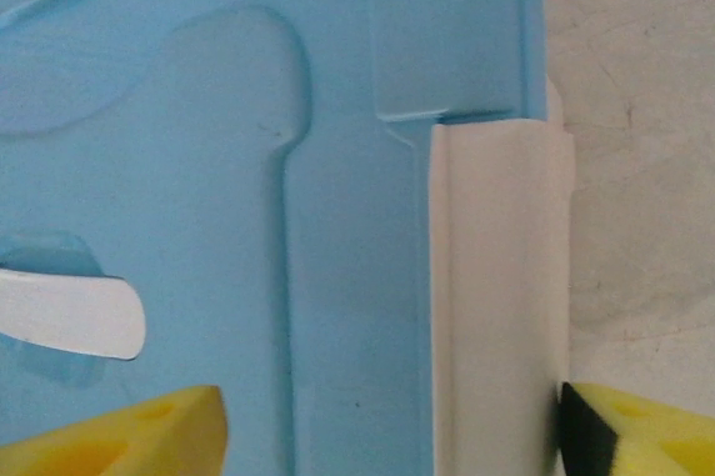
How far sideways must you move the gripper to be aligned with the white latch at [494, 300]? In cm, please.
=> Around 1.9 cm right.
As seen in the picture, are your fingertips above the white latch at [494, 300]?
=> No.
